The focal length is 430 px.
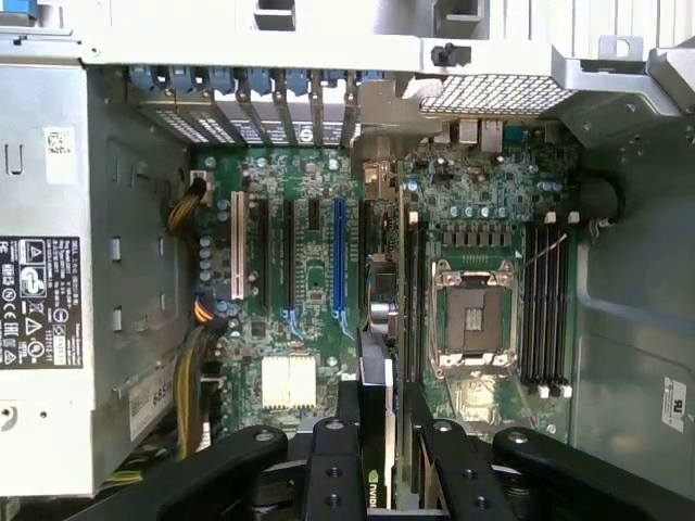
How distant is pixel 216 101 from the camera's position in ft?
0.786

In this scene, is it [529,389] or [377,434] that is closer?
[377,434]

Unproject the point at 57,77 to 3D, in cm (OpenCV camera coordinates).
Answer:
(-13.5, -8.7, 19.6)

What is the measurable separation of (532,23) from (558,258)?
0.698ft

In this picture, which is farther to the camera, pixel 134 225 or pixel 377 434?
pixel 134 225

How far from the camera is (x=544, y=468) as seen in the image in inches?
3.57

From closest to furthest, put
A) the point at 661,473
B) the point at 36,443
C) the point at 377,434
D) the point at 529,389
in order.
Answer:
the point at 377,434
the point at 36,443
the point at 661,473
the point at 529,389

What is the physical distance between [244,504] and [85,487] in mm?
169

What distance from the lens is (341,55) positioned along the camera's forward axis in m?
0.200

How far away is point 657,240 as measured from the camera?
0.920 ft

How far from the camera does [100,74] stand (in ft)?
0.683

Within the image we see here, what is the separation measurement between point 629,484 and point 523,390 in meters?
0.313

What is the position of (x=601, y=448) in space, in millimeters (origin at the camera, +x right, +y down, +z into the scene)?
(202, 146, 335)

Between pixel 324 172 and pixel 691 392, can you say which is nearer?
pixel 691 392

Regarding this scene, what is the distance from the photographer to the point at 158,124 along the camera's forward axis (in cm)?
27.4

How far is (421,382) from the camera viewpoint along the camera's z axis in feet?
1.184

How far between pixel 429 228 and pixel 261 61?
0.670 ft

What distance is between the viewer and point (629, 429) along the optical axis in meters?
0.304

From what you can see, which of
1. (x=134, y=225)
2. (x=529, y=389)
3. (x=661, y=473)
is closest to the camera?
(x=134, y=225)

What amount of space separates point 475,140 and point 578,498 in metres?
0.288

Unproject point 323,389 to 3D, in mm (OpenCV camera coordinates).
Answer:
(-20, 105, 361)

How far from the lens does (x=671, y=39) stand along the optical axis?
384 mm

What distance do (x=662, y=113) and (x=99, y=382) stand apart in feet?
1.073
